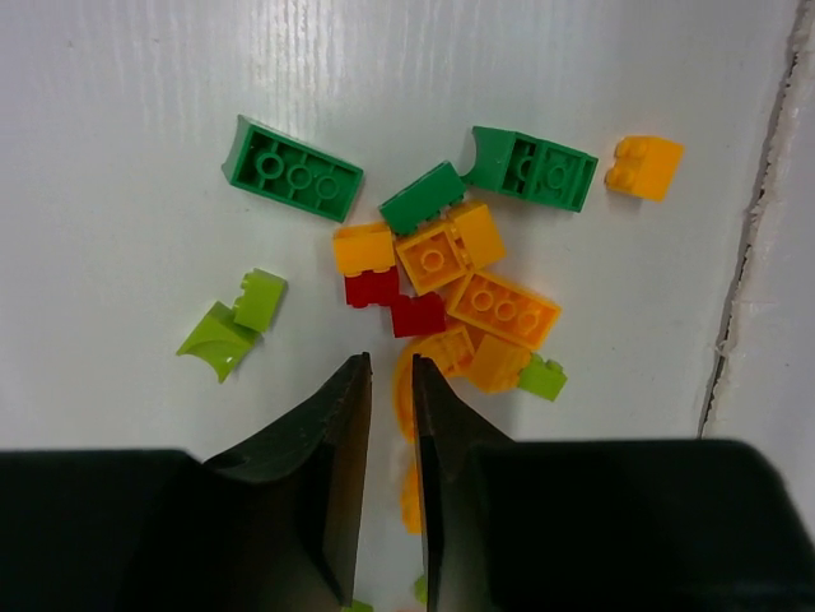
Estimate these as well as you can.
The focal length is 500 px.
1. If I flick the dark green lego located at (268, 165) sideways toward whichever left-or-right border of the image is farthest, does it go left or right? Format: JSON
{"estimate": "right"}
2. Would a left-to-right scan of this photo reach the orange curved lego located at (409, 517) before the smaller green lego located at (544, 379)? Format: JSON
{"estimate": "yes"}
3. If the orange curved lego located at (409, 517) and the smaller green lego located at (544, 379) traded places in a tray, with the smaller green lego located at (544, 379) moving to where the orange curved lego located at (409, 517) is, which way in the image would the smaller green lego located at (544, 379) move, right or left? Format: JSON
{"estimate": "left"}
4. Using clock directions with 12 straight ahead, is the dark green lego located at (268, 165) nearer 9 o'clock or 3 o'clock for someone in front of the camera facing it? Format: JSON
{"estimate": "3 o'clock"}
